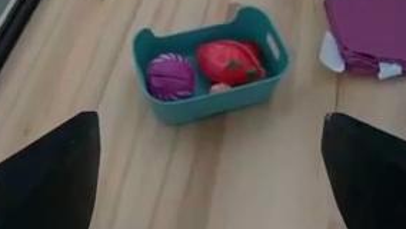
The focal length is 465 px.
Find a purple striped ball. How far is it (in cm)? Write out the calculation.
Location: (169, 74)
Edges: (146, 77), (195, 77)
Size in pixels = 195 - 146 = 49 px
Real size ≈ 5.1 cm
Distance = focal length · real size / size in pixels = 465 · 5.1 / 49 = 48.4 cm
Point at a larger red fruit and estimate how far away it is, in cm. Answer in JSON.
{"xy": [230, 60], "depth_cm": 48.9}
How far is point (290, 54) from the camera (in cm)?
54.8
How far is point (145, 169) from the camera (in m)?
0.465
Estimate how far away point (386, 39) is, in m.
0.535
